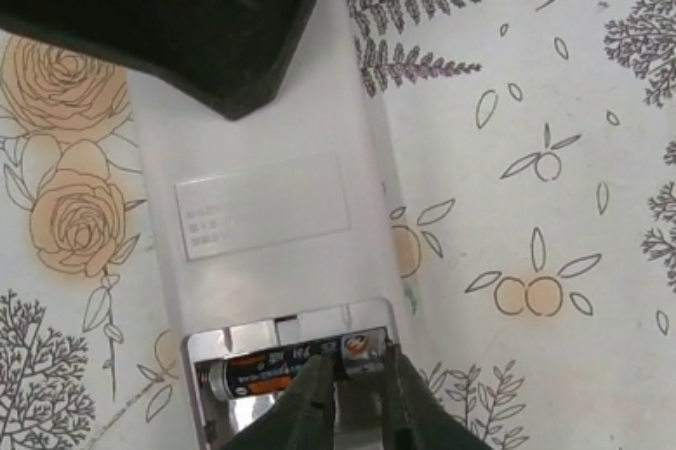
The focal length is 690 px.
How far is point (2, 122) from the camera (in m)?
0.18
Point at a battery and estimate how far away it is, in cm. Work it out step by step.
Position in the image: (265, 370)
Edges: (203, 384), (385, 348)
Apparent span = sqrt((385 - 203)**2 + (384 - 348)**2) = 186 px
Real span ~ 4.2 cm
Depth = focal length * real span / apparent span = 690 * 4.2 / 186 = 15.6 cm
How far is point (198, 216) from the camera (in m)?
0.15
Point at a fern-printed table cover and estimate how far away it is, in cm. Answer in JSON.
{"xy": [638, 66], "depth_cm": 16.5}
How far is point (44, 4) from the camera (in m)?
0.10
